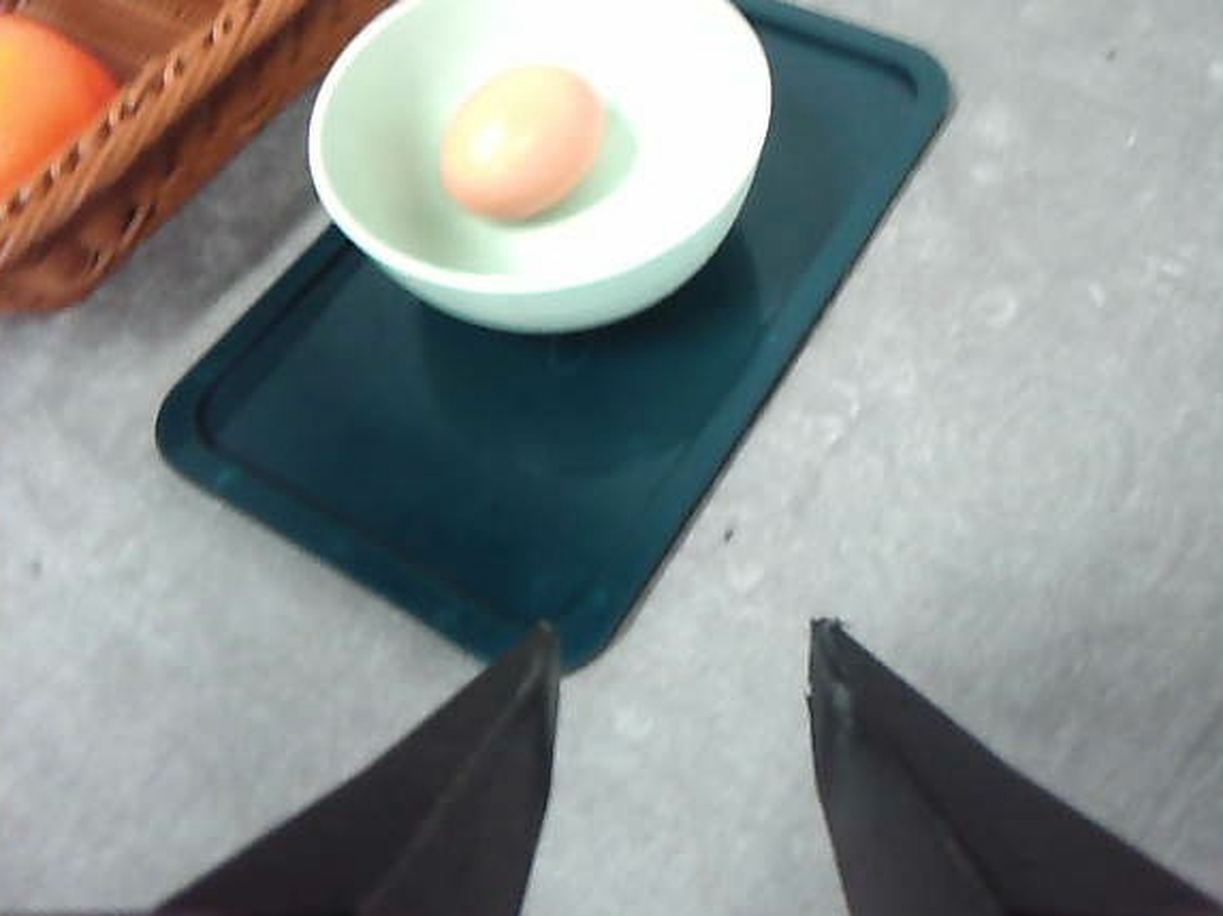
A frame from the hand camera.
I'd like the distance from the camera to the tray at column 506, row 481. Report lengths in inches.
11.4 inches
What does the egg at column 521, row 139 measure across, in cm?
5.6 centimetres
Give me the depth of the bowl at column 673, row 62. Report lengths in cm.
31.4 centimetres
